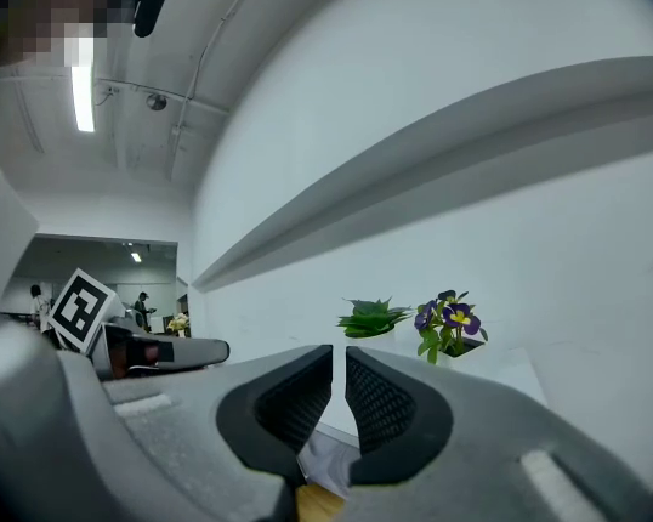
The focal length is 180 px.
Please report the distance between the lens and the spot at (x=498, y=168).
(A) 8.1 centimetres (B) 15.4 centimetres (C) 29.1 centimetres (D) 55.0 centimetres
(C)
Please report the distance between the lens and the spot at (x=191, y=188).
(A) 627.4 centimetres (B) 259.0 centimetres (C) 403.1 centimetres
(B)
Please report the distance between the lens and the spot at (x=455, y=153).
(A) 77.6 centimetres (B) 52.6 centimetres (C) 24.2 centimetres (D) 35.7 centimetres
(D)
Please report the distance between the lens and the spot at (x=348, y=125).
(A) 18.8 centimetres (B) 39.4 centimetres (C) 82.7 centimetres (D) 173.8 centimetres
(B)
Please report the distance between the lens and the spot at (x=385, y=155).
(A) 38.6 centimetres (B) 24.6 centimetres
(A)
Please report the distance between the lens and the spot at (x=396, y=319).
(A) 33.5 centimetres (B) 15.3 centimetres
(A)
